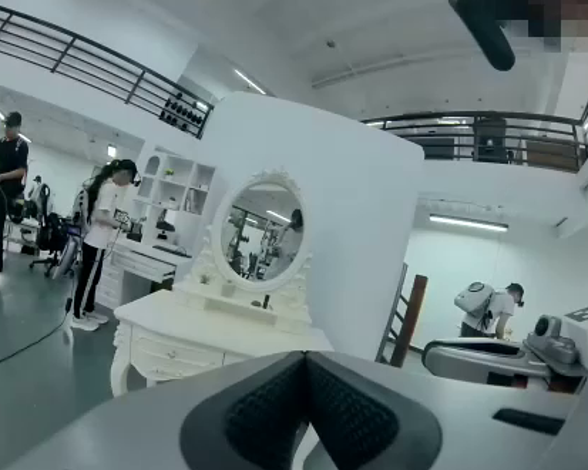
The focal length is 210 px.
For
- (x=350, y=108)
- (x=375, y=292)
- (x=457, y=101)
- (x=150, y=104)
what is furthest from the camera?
(x=350, y=108)

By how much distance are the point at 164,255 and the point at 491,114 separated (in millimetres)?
4603

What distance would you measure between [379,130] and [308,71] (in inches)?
206.76

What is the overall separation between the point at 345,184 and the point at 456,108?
582.0 centimetres

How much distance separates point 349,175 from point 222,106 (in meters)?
3.384

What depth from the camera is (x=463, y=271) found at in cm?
295.0

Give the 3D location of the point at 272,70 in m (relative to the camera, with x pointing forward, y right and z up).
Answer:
(4.742, -0.593, 4.176)

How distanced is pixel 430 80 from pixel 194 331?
6.462 metres

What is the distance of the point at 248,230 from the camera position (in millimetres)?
1258

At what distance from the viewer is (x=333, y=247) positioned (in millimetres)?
1382

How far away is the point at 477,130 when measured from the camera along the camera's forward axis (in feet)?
7.390

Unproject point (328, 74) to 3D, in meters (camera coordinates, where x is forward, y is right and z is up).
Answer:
(5.037, 0.857, 4.351)

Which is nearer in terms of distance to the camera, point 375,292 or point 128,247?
point 375,292

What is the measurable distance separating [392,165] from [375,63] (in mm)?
4874

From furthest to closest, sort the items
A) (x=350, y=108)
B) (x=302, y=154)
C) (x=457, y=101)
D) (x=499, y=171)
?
1. (x=350, y=108)
2. (x=457, y=101)
3. (x=499, y=171)
4. (x=302, y=154)

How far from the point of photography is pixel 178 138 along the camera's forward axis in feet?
11.955

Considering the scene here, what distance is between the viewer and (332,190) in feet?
4.952

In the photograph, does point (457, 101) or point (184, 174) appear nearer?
point (184, 174)

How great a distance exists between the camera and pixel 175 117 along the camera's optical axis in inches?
143.23

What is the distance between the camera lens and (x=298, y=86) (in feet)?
17.835

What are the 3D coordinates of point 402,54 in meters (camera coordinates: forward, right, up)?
(3.719, 2.358, 4.132)

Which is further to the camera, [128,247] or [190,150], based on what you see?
[190,150]

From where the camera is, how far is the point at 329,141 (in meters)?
1.677
